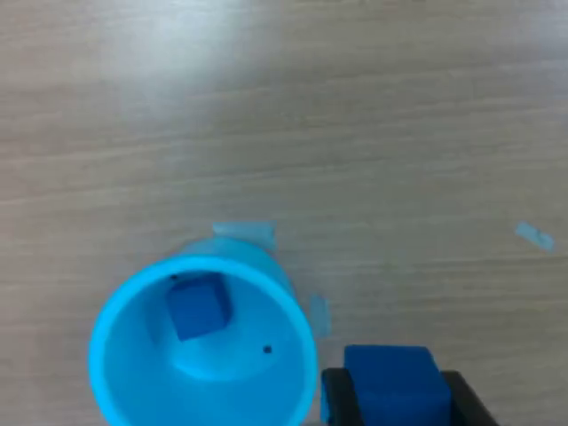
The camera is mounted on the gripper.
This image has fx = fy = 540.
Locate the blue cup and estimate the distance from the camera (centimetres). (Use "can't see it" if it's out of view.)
(116, 354), 25.4 cm
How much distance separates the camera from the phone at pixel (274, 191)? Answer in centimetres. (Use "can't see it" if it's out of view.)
can't see it
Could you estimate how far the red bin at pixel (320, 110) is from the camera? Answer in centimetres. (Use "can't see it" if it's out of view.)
can't see it
